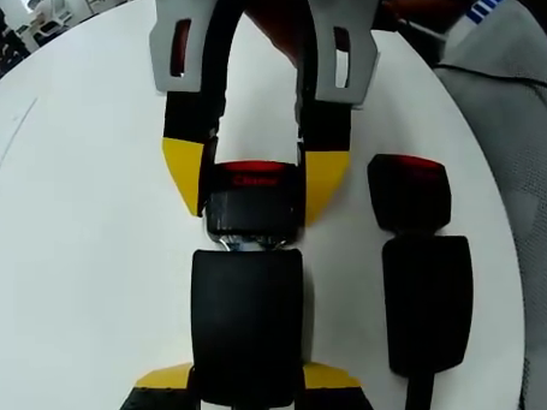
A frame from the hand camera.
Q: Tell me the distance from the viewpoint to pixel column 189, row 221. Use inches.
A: Close to 6 inches.
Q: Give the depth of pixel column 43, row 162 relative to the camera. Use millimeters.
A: Roughly 172 millimeters from the viewpoint.
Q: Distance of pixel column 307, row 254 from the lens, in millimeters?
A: Its depth is about 136 millimeters.
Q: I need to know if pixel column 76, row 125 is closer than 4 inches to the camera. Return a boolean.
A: false
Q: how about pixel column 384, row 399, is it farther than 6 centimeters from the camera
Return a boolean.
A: true
